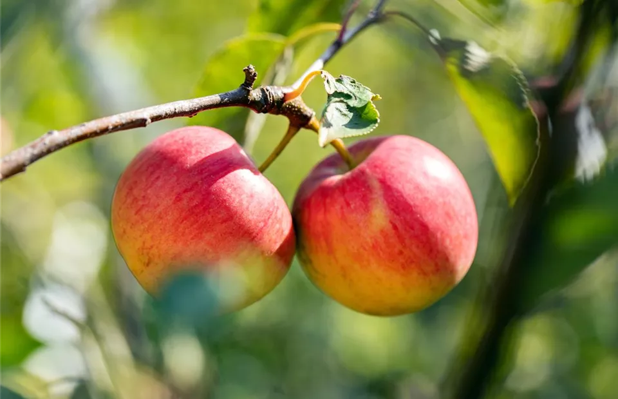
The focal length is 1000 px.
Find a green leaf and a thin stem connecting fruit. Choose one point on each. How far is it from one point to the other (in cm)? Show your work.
Green leaf: pixel (496, 108), depth ≈ 40.2 cm
Thin stem connecting fruit: pixel (280, 147), depth ≈ 39.9 cm
Offset across the image ≈ 8.8 cm
Depth offset = 40.2 - 39.9 = 0.3 cm
Distance = √(offset across the image² + depth offset²) = √(8.8² + 0.3²) = 8.8 cm
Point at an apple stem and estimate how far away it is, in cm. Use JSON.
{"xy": [335, 144], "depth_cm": 40.7}
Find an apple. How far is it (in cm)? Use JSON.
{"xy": [201, 216], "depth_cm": 35.5}
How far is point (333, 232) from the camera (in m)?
0.38
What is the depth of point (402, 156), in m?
0.39
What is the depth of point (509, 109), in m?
0.40
